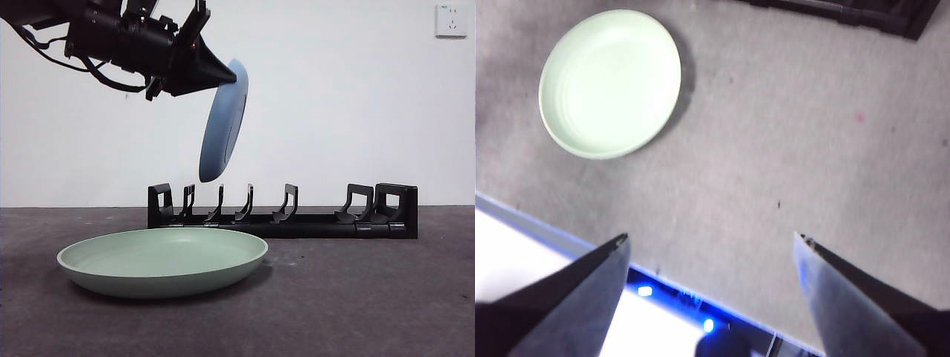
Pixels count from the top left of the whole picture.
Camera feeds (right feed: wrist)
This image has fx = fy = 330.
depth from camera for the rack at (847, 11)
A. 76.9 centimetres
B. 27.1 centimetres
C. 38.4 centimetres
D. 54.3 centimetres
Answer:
C
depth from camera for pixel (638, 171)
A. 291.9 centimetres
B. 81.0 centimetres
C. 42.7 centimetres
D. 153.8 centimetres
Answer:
C
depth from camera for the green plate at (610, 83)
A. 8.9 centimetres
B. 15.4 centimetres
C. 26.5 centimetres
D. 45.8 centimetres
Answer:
D
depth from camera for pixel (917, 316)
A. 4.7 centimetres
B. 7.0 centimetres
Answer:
B
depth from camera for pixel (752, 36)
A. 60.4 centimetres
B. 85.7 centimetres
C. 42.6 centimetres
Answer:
C
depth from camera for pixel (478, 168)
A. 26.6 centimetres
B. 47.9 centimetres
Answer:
B
